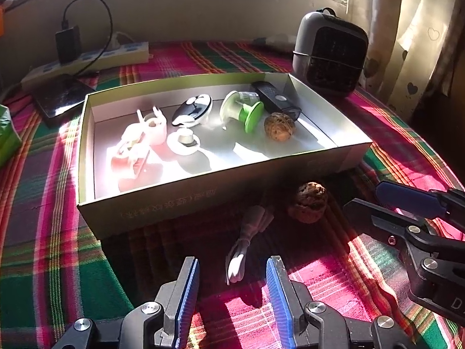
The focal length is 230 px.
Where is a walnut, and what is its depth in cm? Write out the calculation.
Location: (280, 127)
Edges: (264, 127), (295, 127)
Apparent size = 295 − 264 = 31 px
Real size ≈ 2.9 cm
Distance = focal length × real size ÷ apparent size = 230 × 2.9 ÷ 31 = 21.5 cm
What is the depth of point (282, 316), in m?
0.081
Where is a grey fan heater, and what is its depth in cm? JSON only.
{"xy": [330, 48], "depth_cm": 25.7}
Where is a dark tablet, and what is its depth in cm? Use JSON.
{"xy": [61, 97], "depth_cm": 22.3}
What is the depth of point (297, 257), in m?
0.145
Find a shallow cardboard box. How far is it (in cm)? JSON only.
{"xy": [164, 208], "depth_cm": 13.6}
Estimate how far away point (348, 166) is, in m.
0.202
